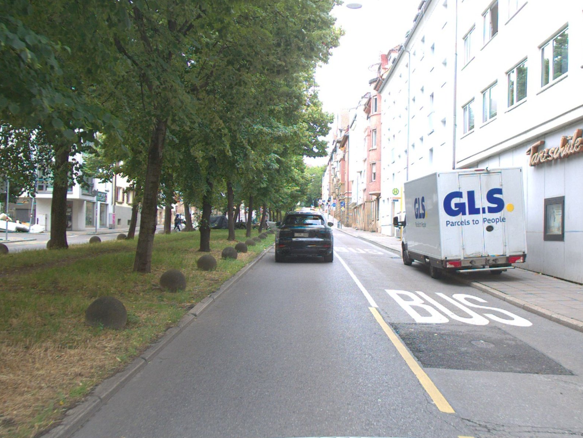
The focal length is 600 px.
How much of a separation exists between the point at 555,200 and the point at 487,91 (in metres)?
7.36

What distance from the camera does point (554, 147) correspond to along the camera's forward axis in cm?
1559

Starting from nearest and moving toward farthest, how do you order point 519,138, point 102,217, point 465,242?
point 465,242 → point 519,138 → point 102,217

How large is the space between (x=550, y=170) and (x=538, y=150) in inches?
39.5

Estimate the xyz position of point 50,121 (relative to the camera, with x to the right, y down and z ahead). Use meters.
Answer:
(-2.01, -0.77, 5.08)

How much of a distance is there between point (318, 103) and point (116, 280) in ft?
84.7

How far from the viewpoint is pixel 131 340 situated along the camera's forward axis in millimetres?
6773

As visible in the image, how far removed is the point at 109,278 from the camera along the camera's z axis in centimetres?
1117

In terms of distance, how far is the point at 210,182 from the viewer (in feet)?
65.5

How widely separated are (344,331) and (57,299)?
452 cm

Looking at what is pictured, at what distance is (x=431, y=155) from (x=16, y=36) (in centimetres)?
3068

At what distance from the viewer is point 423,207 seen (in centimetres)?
1709

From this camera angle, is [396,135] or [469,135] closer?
[469,135]

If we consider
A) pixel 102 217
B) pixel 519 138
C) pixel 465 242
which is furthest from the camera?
pixel 102 217

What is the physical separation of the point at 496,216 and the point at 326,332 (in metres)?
8.15

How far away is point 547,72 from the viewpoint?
16747 mm

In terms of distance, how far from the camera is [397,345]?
293 inches

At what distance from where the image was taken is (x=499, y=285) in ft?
45.6

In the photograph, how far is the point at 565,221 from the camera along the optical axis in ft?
48.4

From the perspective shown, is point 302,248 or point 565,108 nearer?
point 565,108

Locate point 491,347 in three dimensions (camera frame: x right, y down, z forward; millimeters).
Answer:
(2528, 1551, 7427)

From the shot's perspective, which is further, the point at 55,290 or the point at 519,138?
the point at 519,138

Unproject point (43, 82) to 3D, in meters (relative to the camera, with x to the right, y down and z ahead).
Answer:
(-2.01, -1.05, 4.93)
